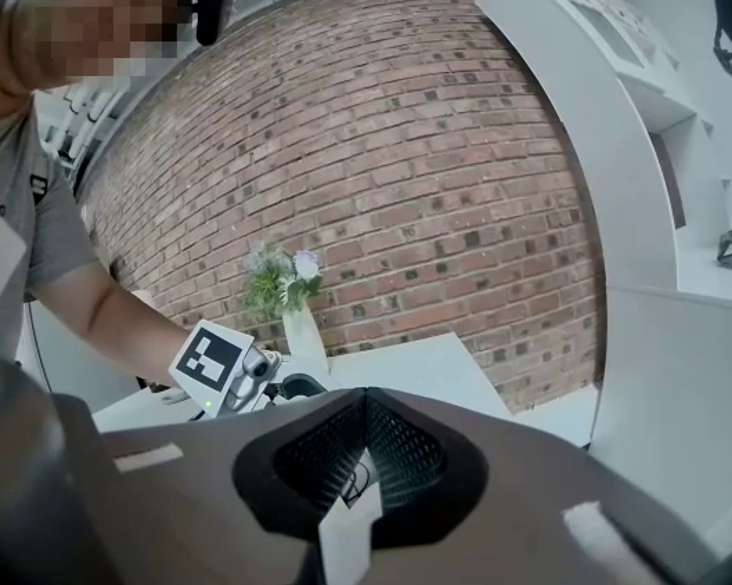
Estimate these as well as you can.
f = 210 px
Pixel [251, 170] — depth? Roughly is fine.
It's about 60 centimetres away.
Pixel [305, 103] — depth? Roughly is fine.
It's about 54 centimetres away.
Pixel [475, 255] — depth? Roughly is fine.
It's about 54 centimetres away.
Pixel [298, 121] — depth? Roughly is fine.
It's about 55 centimetres away.
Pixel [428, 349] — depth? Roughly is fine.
It's about 50 centimetres away.
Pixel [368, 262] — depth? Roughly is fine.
It's about 58 centimetres away.
